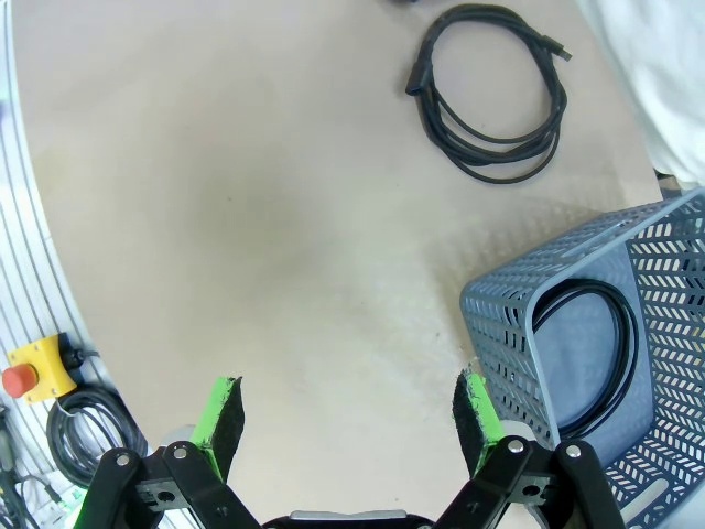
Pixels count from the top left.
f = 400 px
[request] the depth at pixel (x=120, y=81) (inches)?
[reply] Close to 11.2 in.
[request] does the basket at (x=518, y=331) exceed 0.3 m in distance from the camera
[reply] no
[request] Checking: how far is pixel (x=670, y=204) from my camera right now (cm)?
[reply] 21.8 cm, roughly.
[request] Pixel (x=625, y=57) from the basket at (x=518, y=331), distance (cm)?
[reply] It's about 36.1 cm.
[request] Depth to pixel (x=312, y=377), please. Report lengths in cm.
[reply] I'd say 31.9 cm.
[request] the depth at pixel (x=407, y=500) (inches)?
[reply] Maybe 13.3 in.
